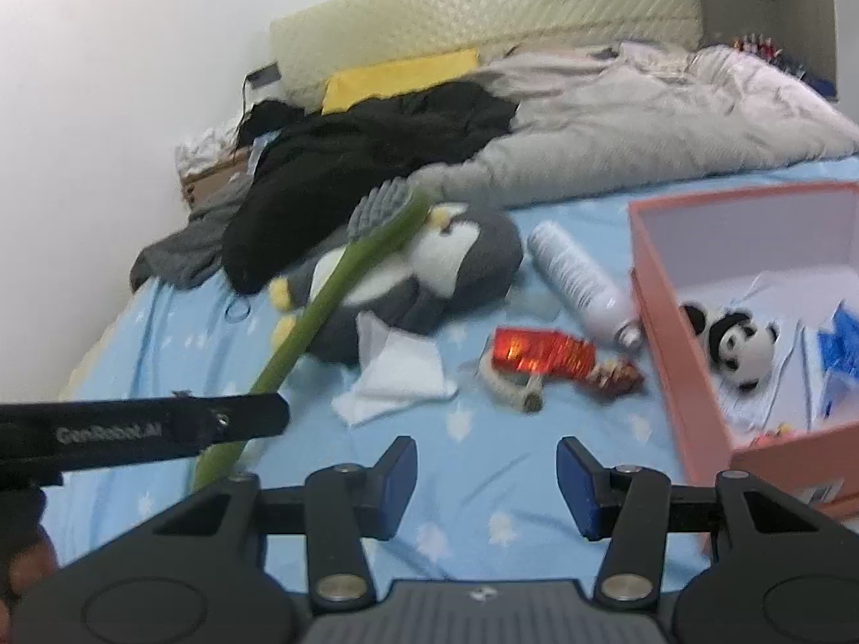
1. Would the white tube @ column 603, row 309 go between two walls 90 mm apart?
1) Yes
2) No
1)
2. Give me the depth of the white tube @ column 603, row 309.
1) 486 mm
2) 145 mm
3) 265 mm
1)
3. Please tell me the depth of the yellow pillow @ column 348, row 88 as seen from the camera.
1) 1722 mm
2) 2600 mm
1)
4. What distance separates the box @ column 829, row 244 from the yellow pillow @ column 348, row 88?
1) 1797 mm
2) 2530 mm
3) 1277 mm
1)
